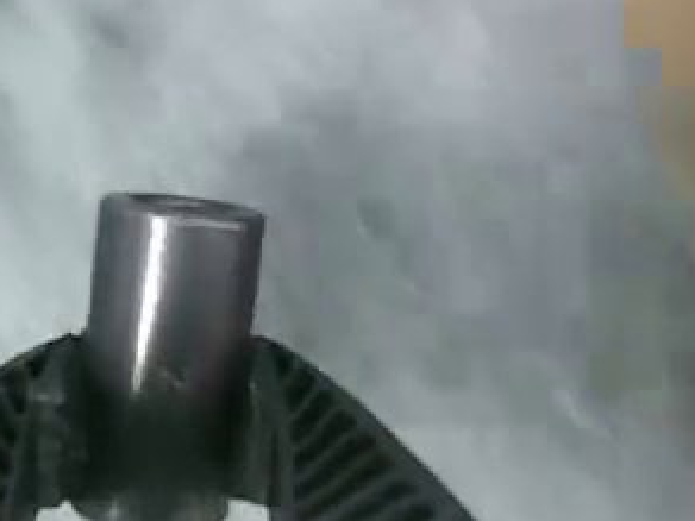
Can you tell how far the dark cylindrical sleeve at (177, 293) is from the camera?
Approximately 119 mm
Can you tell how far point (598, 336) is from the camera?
Approximately 169 mm
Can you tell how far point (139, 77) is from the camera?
Approximately 155 mm
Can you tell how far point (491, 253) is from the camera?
Approximately 163 mm
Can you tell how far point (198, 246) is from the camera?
Approximately 119 mm
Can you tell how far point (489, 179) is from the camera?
Approximately 160 mm
